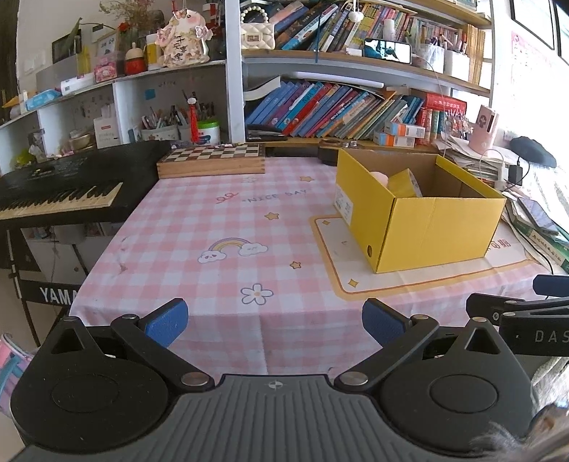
[request] Which is the far one, the point at 198,321 or the point at 388,138?
[reply] the point at 388,138
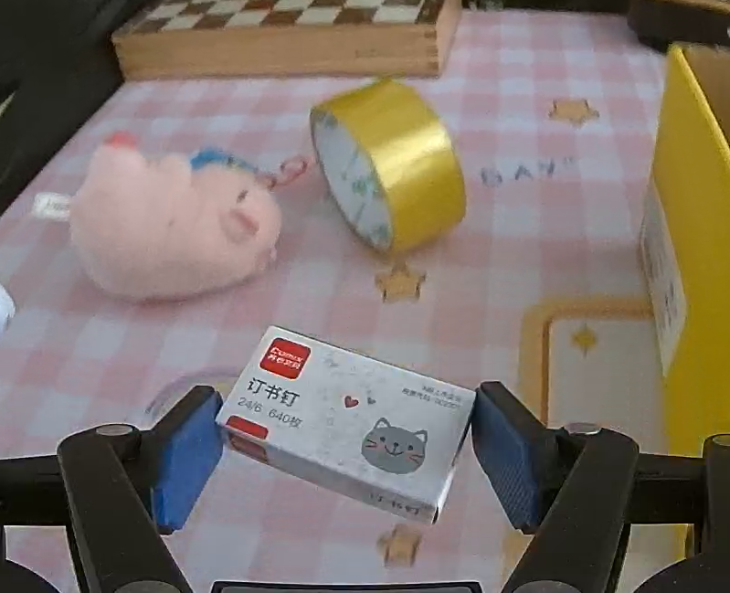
[request] Which is the far one, the point at 532,279 or the point at 280,374?
[reply] the point at 532,279
